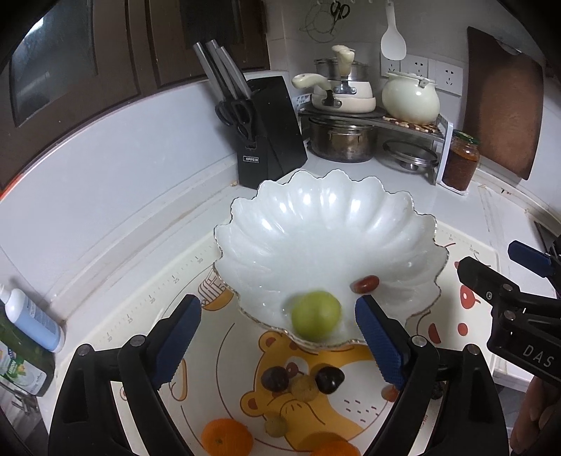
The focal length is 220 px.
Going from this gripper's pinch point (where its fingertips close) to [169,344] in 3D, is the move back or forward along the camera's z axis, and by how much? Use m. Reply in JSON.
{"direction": "back", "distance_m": 0.059}

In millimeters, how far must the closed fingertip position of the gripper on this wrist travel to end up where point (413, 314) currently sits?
131

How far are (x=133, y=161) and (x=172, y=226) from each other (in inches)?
5.96

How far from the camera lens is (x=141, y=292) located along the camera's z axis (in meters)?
0.281

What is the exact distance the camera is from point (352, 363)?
0.622 feet

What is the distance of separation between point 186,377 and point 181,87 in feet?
1.516

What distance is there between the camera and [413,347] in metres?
0.063

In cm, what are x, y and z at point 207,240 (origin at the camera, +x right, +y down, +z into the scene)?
(-11.9, 0.4, 35.2)

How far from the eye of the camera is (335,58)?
0.363m

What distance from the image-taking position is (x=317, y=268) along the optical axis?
0.921 feet

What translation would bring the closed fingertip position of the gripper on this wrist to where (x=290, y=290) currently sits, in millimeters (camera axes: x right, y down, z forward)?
(16, 29, 128)

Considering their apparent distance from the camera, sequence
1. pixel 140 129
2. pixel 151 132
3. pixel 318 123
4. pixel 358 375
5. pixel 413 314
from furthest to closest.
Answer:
pixel 318 123 > pixel 151 132 > pixel 140 129 > pixel 358 375 > pixel 413 314

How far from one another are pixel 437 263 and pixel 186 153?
45.1cm

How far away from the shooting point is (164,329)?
7.6cm

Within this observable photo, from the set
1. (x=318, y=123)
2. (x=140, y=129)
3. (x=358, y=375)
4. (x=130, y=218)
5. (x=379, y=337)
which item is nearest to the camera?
(x=379, y=337)

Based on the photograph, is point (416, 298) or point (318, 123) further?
point (318, 123)

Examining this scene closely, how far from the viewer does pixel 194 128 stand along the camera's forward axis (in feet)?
1.200

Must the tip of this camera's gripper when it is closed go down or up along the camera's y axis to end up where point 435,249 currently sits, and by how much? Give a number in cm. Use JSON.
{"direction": "up", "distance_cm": 2.1}

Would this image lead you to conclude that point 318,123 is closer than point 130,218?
No

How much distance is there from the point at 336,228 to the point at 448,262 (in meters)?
0.198

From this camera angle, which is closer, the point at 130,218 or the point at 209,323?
the point at 209,323

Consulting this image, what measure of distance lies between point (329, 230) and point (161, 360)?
0.981ft

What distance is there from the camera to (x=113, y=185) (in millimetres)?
280

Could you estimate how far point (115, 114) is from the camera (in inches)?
9.03

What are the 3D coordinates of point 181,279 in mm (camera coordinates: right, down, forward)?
(-143, 61, 296)

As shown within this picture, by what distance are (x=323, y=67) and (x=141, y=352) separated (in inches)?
23.79

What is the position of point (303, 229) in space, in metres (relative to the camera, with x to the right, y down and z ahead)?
(0.040, -0.014, 0.335)
